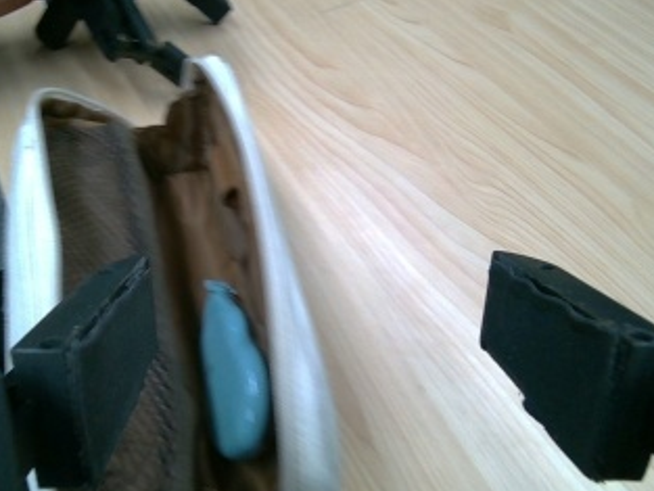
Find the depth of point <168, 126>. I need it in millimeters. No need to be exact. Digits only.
252
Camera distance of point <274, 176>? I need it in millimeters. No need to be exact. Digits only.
301
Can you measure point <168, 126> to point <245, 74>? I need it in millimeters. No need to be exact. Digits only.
124
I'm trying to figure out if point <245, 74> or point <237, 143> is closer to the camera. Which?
point <237, 143>
